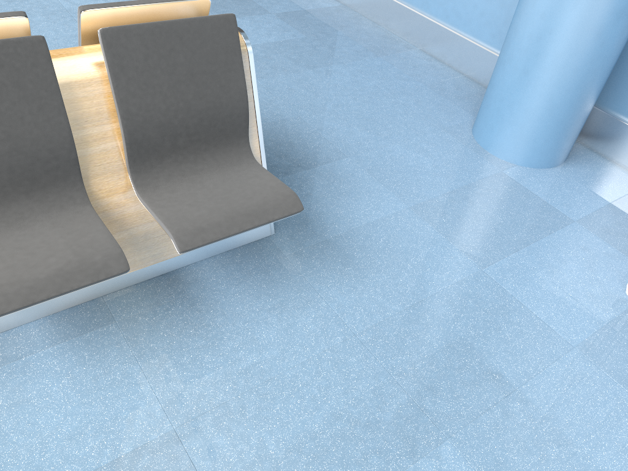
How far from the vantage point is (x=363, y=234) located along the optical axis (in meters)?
2.52

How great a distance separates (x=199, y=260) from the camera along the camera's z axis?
7.40 ft

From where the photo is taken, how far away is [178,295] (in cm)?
211

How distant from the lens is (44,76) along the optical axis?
5.46 feet

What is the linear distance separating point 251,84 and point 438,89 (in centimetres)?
204

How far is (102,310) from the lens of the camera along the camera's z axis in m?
2.01

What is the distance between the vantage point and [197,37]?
6.26 ft

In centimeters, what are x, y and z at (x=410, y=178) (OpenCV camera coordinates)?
(52, -30, 292)

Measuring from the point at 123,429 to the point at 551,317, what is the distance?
1.71 metres

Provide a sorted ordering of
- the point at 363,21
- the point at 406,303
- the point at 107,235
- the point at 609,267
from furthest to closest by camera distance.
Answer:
the point at 363,21, the point at 609,267, the point at 406,303, the point at 107,235

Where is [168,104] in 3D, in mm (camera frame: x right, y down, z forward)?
(-510, -460, 1911)

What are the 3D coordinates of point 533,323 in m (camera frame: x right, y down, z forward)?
(0.90, 0.36, 2.24)

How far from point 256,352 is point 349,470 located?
0.52 meters

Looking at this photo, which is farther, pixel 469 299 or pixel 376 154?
pixel 376 154

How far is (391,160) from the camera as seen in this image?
3.03 metres

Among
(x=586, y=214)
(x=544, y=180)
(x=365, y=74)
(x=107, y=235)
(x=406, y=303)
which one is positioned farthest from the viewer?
(x=365, y=74)

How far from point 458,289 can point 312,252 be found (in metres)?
0.65

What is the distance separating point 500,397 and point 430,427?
0.31 metres

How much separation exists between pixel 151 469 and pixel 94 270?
612 mm

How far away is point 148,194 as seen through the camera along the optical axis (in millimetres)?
1940

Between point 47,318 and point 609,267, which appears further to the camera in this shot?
point 609,267

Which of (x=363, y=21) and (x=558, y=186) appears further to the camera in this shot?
(x=363, y=21)

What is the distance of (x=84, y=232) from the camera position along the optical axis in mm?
1741
